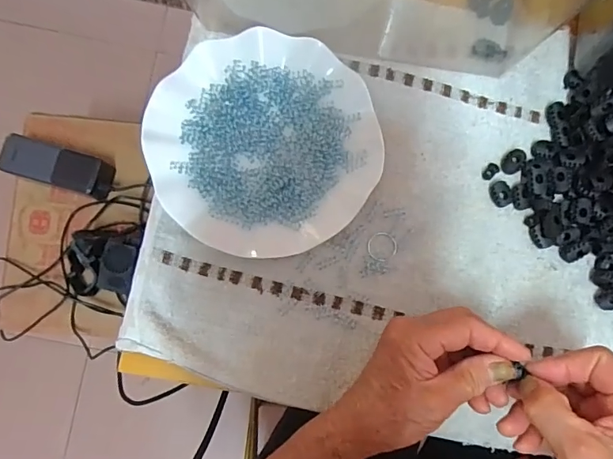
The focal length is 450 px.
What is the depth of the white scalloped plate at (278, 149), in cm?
37.1
